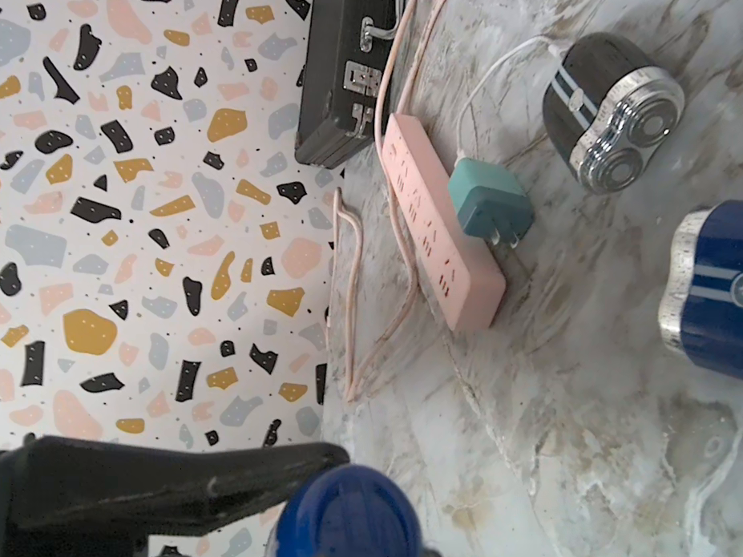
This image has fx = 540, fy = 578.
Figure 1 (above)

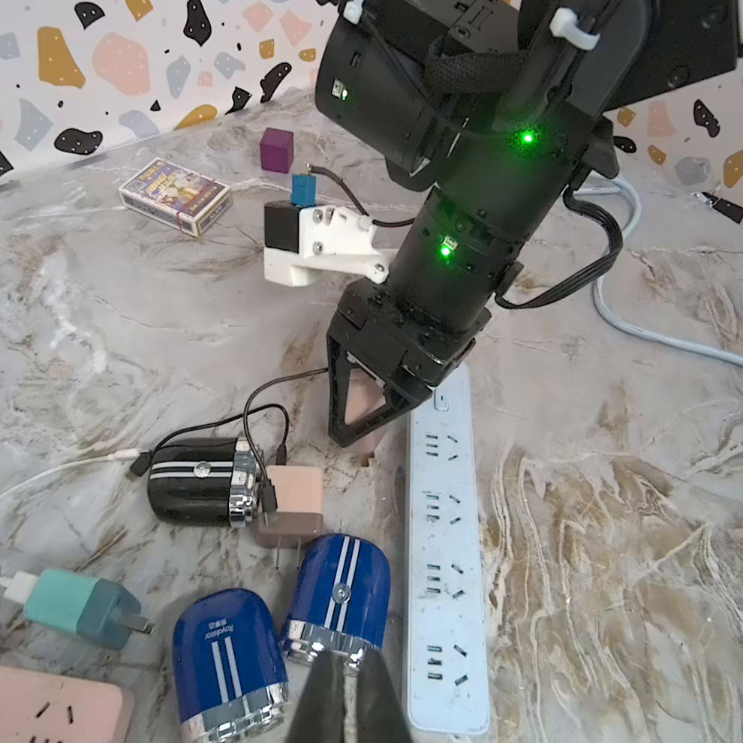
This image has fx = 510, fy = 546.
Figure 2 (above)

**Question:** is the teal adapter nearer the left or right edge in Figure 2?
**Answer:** left

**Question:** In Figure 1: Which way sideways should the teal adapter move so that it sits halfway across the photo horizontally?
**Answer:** left

